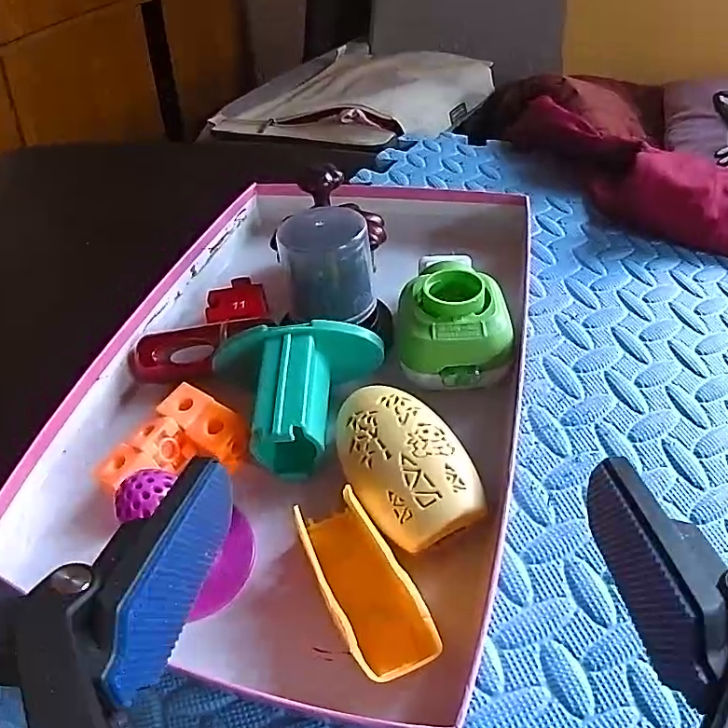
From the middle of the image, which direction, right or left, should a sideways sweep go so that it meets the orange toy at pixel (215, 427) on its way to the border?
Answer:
left
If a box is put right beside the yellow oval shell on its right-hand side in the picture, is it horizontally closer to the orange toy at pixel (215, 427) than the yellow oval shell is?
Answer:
no
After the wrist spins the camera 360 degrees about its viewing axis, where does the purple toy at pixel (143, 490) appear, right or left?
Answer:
left
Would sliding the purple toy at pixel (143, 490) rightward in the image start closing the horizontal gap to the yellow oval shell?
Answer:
yes
